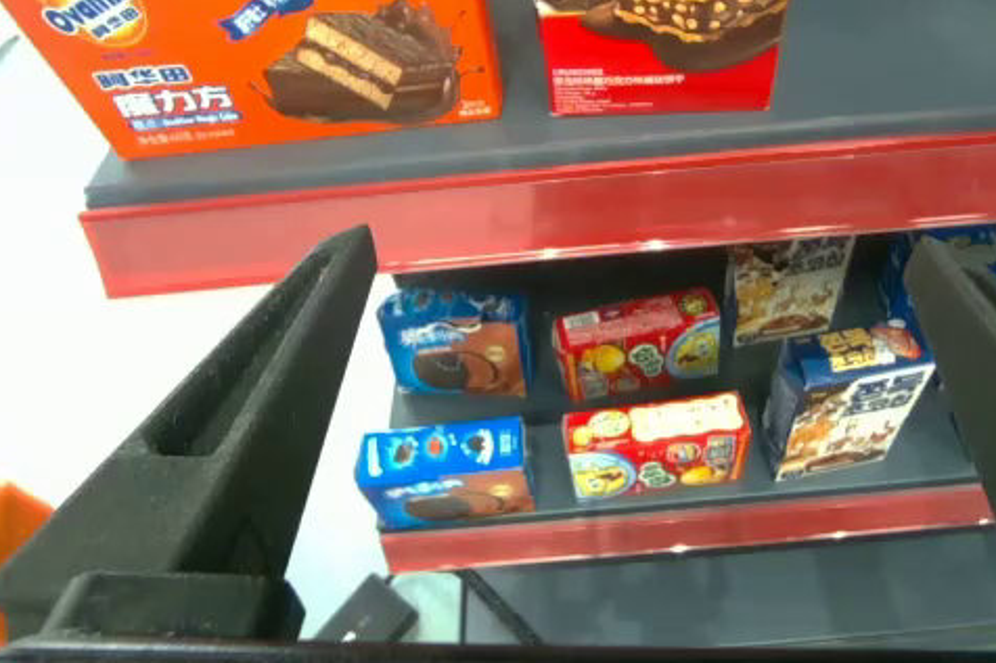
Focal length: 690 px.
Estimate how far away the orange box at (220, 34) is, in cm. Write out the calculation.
Real size ≈ 15.6 cm
Edge pixels: (26, 34), (490, 34)
Apparent size = 490 - 26 = 464 px
Depth = focal length * real size / apparent size = 690 * 15.6 / 464 = 23.2 cm
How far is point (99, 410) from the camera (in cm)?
110.6
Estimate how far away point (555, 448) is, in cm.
57.0
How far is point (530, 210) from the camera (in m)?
0.266
